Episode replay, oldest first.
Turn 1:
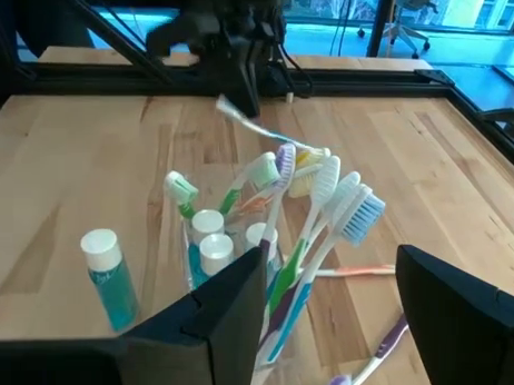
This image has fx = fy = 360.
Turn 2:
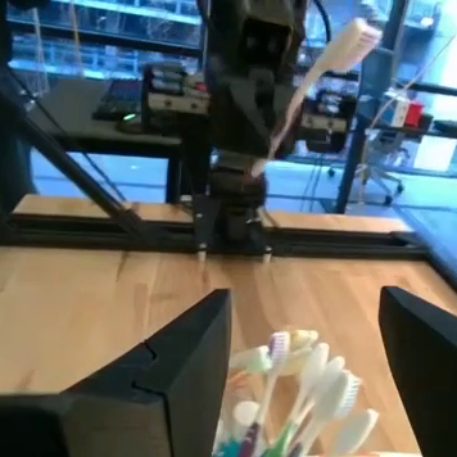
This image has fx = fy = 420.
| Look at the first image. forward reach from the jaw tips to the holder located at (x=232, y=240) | 12.6 centimetres |
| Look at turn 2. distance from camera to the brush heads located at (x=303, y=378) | 27.3 centimetres |
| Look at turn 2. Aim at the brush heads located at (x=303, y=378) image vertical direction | down |
